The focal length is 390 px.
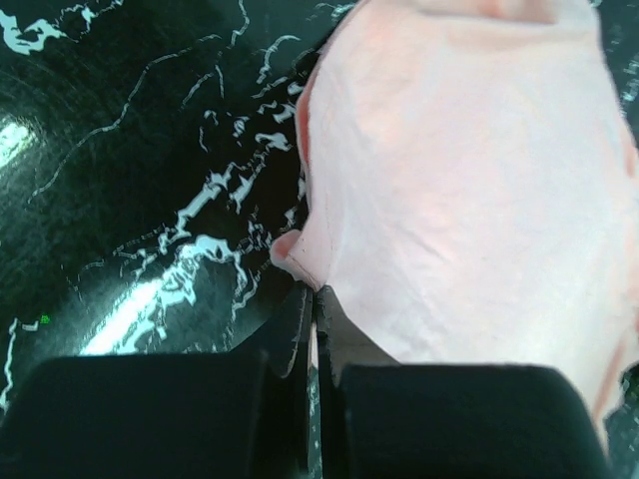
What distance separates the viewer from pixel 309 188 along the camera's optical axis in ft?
0.831

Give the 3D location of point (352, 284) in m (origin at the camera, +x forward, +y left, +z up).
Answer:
(0.279, -0.023, -0.030)

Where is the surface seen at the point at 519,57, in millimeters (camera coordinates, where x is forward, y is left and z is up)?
(330, -170, 159)

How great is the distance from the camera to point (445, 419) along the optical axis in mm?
31

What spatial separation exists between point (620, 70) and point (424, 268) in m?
0.364

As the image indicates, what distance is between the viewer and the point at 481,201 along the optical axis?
333mm

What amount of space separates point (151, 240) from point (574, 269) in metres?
0.418

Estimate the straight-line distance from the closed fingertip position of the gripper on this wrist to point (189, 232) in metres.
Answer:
0.110

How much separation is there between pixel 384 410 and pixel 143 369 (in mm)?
21

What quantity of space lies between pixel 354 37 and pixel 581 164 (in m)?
0.287

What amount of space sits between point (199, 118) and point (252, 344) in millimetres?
170

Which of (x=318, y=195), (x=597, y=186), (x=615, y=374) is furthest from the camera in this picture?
(x=615, y=374)

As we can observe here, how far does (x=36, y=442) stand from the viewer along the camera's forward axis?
0.097ft

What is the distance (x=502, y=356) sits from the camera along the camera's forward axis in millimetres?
375

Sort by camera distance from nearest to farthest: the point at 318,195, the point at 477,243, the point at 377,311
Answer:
the point at 318,195, the point at 377,311, the point at 477,243

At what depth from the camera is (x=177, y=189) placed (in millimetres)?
219

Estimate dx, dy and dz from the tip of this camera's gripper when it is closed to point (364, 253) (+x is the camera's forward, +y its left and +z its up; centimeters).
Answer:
(13.2, -3.4, 1.2)

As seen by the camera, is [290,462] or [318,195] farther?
[318,195]

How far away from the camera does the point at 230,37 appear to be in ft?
0.721

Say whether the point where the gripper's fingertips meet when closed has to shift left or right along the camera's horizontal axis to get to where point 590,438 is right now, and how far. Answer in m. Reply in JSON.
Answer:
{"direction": "right", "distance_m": 0.023}

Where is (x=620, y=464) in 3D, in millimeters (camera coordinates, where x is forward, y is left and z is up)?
(628, -487, -360)

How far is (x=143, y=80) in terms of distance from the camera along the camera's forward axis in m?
0.201

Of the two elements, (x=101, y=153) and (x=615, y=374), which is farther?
(x=615, y=374)

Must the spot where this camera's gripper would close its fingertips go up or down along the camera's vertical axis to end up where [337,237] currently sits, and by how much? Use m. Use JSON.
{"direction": "up", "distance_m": 0.023}

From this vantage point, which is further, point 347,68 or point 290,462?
point 347,68

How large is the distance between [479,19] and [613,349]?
42.1 centimetres

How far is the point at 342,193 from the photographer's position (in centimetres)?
26.3
